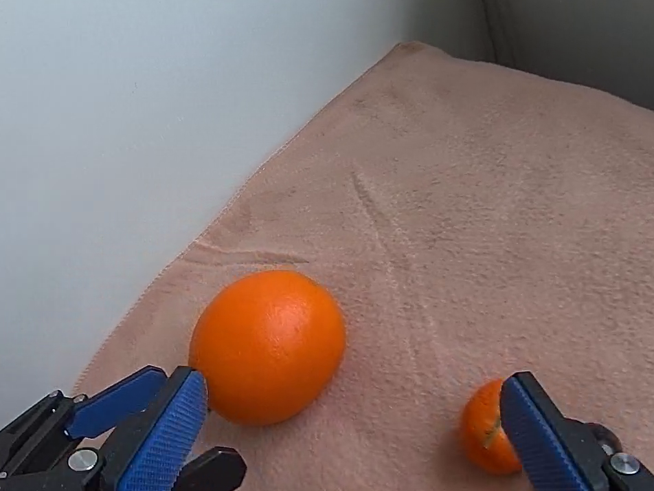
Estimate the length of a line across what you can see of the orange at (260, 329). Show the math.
True span ≈ 6.0 cm
Edges: (236, 281), (301, 410)
Span in pixels = √((301 − 236)² + (410 − 281)²) = 144 px
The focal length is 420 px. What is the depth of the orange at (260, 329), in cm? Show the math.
Distance from the camera = focal length × true span ÷ span in pixels = 420 × 6.0 ÷ 144 = 17.5 cm
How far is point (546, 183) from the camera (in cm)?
20.8
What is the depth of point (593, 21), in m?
0.300
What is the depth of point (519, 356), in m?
0.167
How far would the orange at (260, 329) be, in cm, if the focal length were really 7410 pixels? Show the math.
Distance from the camera = focal length × true span ÷ span in pixels = 7410 × 6.0 ÷ 144 = 308.8 cm
